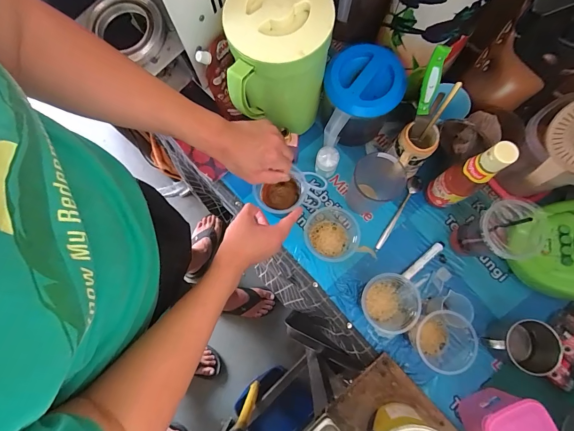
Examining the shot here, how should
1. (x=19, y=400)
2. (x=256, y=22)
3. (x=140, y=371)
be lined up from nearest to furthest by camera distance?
1. (x=19, y=400)
2. (x=140, y=371)
3. (x=256, y=22)

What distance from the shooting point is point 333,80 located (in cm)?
53.9

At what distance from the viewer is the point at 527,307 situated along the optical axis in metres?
0.589

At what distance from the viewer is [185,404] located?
129.8 cm

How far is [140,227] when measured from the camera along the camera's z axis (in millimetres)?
367

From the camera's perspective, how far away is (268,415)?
3.823 feet

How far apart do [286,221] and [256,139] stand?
0.457 ft

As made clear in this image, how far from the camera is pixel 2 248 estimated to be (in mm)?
199

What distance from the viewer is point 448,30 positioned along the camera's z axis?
49.1cm

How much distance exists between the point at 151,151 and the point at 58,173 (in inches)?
32.66

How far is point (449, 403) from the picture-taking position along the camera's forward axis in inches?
22.47

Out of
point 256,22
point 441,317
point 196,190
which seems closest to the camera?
point 256,22

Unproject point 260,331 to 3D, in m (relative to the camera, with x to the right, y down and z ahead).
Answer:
(-0.107, 0.464, 1.286)

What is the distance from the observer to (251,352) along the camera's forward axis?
1269 millimetres

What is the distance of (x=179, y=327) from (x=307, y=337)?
0.655 m

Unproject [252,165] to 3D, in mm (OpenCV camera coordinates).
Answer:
(-49, -71, 453)

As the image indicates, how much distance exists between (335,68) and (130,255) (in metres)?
0.429

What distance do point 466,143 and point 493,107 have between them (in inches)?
2.73

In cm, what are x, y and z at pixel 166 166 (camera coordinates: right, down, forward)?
(-40.1, -16.3, 106.9)

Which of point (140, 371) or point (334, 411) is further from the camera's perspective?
point (334, 411)

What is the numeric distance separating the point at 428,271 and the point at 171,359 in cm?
49.1

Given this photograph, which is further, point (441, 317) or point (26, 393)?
point (441, 317)

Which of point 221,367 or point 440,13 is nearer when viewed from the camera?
point 440,13
